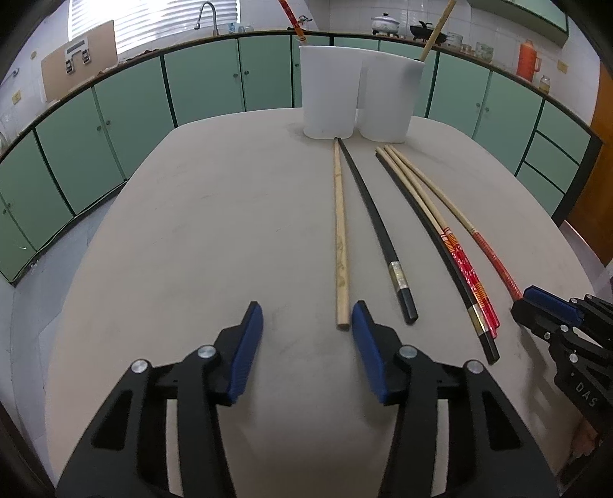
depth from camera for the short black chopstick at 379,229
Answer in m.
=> around 0.162 m
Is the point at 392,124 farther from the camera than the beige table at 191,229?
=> yep
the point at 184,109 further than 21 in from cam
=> yep
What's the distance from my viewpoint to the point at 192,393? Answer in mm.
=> around 55 mm
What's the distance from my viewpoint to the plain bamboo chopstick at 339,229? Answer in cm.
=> around 16.3 cm
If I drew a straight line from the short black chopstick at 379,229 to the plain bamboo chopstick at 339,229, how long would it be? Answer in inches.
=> around 1.1 in
